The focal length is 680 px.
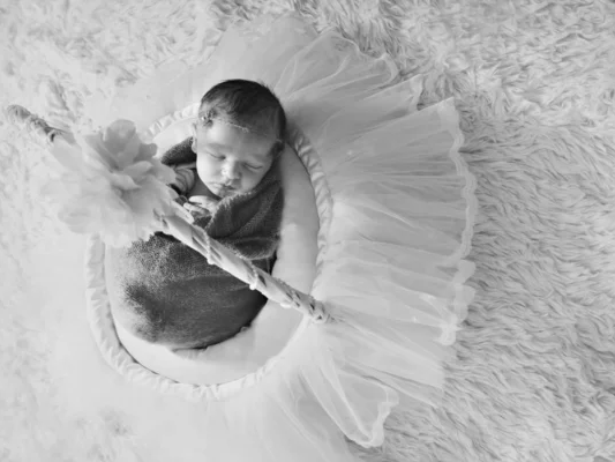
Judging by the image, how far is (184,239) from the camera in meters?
0.75

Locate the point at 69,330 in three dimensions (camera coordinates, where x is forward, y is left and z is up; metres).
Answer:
(1.24, 0.43, -0.18)

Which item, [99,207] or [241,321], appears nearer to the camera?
[99,207]

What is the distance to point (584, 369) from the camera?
3.72 feet

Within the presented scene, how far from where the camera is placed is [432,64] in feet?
3.97

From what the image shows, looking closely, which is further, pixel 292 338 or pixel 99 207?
pixel 292 338

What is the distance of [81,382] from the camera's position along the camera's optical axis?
122 cm

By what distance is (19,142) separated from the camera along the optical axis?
1.46 metres

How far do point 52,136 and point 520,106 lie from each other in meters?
0.76

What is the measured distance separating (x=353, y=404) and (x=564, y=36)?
0.69 metres

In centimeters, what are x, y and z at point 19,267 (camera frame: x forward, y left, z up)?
(145, 61, -8)

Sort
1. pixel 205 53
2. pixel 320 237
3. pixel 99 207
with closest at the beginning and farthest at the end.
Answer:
pixel 99 207
pixel 320 237
pixel 205 53

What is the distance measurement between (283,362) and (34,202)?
28.3 inches

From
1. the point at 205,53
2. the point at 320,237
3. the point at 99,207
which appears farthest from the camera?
the point at 205,53

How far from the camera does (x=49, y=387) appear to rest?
1.43 m

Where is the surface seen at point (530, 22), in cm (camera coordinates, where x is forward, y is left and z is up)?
(115, -38, 35)

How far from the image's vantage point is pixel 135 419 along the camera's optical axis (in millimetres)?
1214

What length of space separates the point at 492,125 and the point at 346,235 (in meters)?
0.36

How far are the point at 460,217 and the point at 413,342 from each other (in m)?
0.21

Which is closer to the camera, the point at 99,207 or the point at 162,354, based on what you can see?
the point at 99,207

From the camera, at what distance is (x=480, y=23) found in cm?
118

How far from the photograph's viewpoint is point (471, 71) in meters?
1.18

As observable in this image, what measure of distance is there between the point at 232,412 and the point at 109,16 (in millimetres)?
844
